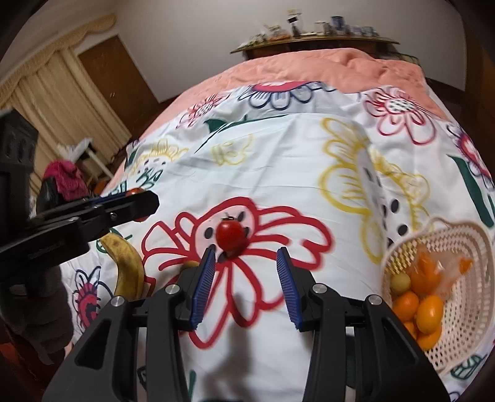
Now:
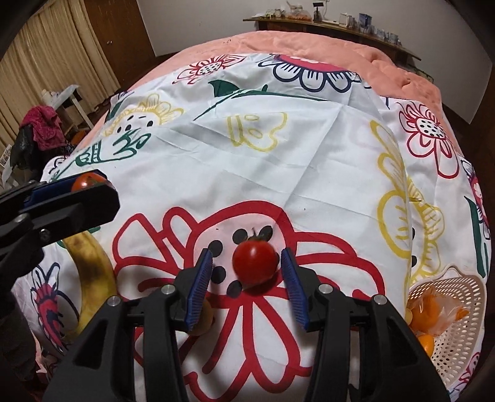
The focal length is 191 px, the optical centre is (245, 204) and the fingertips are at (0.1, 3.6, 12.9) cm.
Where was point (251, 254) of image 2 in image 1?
[225, 228]
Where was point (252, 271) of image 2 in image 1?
[228, 240]
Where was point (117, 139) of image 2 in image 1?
[138, 177]
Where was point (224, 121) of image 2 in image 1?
[210, 151]
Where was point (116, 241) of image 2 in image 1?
[144, 241]
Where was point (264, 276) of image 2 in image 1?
[237, 242]
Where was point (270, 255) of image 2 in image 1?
[239, 227]
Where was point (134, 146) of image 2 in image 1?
[151, 180]
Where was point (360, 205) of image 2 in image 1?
[305, 181]
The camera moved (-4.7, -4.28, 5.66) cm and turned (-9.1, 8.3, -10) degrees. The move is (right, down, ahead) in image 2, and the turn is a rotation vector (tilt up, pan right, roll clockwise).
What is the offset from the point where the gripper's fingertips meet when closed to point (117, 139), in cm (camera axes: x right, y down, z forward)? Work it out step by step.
Same point in image 1: (138, 177)
Lens distortion: too large to triangulate
Depth by eye ≈ 20.1 cm
Right of the camera ≈ -17.2 cm
Down from the camera ≈ -8.6 cm
From the fingertips = (right, down, depth) - fingertips = (-17.2, -8.6, 20.1) - (0.1, 3.6, 12.9) = (-17.3, -12.2, 7.2) cm
Is that point where the fingertips would close? no
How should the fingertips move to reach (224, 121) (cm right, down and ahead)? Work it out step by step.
Same point in image 1: (210, 151)
Lens distortion: small
Corrected for the turn = (210, 151) rotated by (9.1, -8.3, 10) degrees = (191, 105)
Parallax in x = 191 - 224 = -33 px
Pixels from centre = 191 - 245 = -54 px
Depth = (focal length · move right - pixels from centre · move ahead) / parallax = (191 · (-4.7) - (-54) · 5.66) / (-33) = (-897.7 - (-305.64)) / (-33) = -592.06 / (-33) = 17.9 cm
Right of the camera ≈ -2.1 cm
Down from the camera ≈ -8.3 cm
From the fingertips = (right, down, depth) - fingertips = (-2.1, -8.3, 17.9) - (0.1, 3.6, 12.9) = (-2.2, -11.9, 5.0) cm
Is that point where the fingertips would close? no
